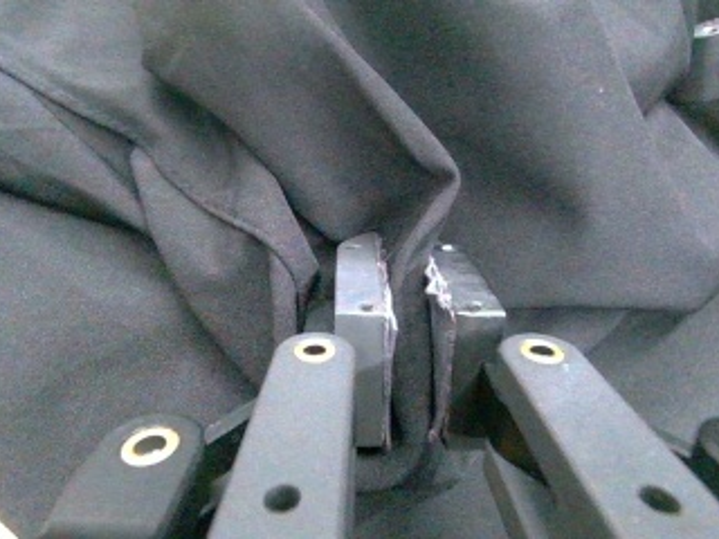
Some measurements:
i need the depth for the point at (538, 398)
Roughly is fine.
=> 0.06 m
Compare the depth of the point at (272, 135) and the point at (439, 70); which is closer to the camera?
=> the point at (272, 135)
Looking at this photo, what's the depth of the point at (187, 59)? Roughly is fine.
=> 0.10 m
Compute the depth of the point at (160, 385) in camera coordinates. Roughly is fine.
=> 0.11 m
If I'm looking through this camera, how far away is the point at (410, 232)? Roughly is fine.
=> 0.10 m
